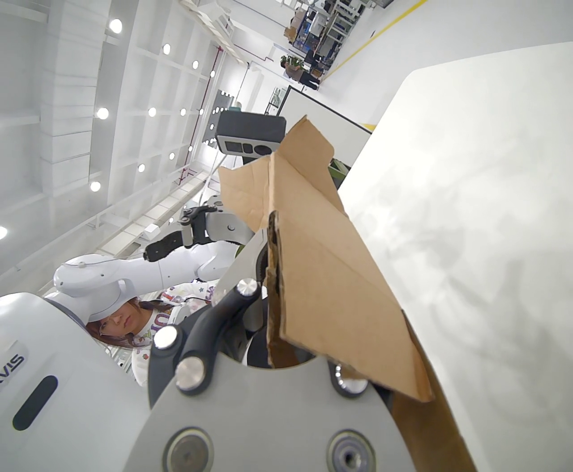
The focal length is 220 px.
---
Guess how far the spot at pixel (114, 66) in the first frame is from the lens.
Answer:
3.6 m
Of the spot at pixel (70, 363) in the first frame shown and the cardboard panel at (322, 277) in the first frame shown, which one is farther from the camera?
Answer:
the spot at pixel (70, 363) in the first frame shown
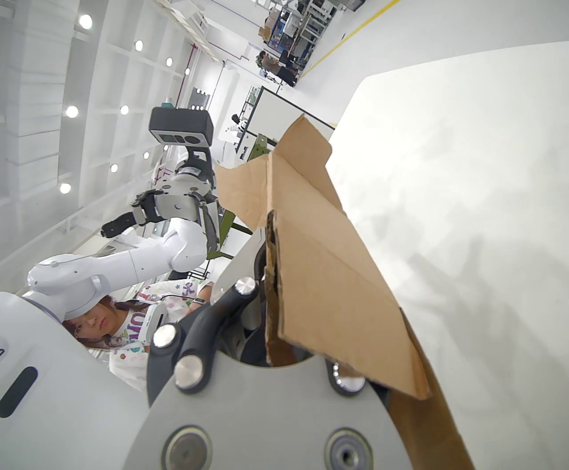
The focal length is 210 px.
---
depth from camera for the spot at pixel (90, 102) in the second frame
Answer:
3.7 m
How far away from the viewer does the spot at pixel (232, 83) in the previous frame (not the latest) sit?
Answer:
5.9 m
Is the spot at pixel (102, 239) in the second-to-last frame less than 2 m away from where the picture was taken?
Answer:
no
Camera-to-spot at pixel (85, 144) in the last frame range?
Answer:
4.0 m
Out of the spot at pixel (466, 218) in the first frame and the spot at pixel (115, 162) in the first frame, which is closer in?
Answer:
the spot at pixel (466, 218) in the first frame
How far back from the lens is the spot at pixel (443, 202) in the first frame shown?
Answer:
0.3 m
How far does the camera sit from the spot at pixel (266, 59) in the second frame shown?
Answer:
4.3 m
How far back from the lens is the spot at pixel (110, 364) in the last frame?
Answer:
0.7 m
